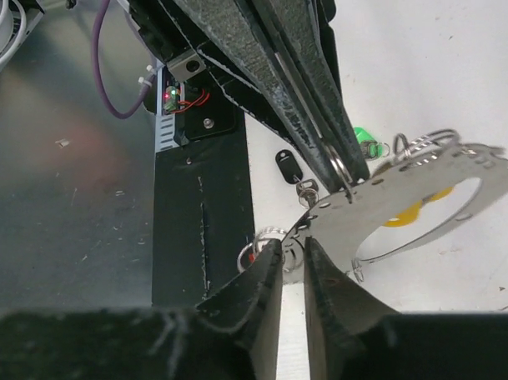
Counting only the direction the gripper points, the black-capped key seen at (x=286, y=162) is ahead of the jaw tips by 22.4 centimetres.
